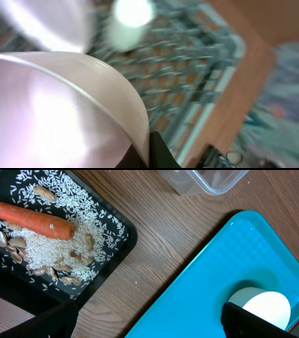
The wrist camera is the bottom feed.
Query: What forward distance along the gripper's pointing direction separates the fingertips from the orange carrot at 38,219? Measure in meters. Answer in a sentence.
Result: Along the gripper's pointing direction, the orange carrot at 38,219 lies ahead of the fingertips by 0.126 meters.
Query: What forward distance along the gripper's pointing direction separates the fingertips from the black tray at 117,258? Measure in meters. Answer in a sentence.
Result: Along the gripper's pointing direction, the black tray at 117,258 lies ahead of the fingertips by 0.146 meters.
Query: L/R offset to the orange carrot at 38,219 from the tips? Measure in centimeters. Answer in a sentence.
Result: Centering the tool tip on the orange carrot at 38,219 calls for a sideways translation of 14.6 centimeters to the left.
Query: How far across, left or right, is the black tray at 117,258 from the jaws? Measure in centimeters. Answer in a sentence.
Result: Seen from the wrist camera, the black tray at 117,258 is offset from the fingertips by 5.3 centimeters to the left.
